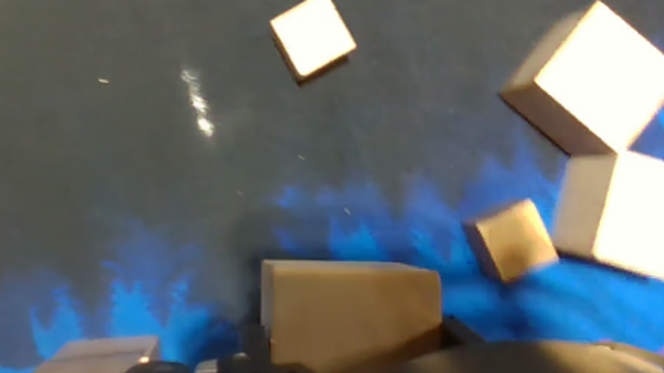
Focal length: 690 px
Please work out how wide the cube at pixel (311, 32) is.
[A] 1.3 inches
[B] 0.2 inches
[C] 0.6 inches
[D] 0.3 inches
[A] 1.3 inches

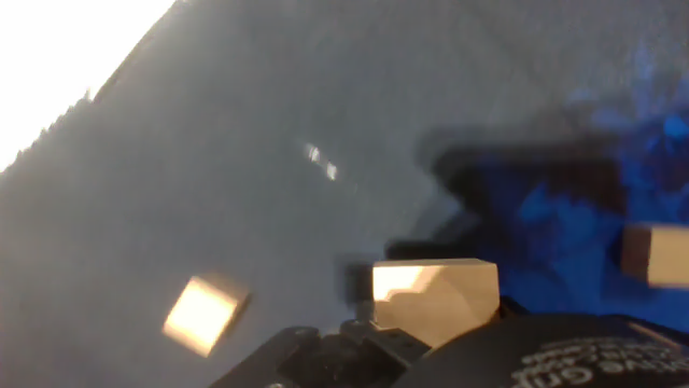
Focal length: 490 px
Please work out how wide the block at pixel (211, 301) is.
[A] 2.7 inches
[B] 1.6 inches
[B] 1.6 inches

